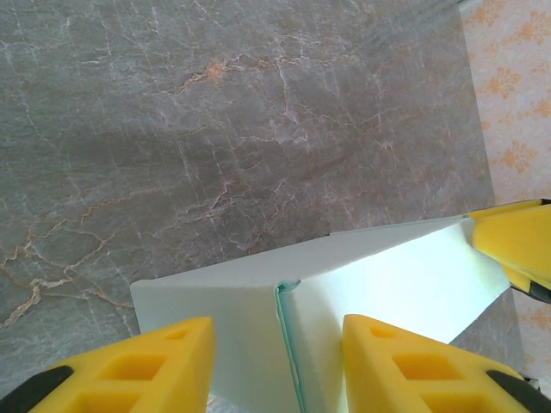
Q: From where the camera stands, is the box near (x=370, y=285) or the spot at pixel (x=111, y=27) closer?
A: box near (x=370, y=285)
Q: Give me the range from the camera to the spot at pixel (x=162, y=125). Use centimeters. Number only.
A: 18.2
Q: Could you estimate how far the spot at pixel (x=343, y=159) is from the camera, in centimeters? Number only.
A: 29.2
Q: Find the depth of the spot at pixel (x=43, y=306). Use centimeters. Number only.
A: 13.5
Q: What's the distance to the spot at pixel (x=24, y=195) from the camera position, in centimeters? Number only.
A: 13.7
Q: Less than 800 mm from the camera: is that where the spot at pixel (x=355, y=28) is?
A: yep
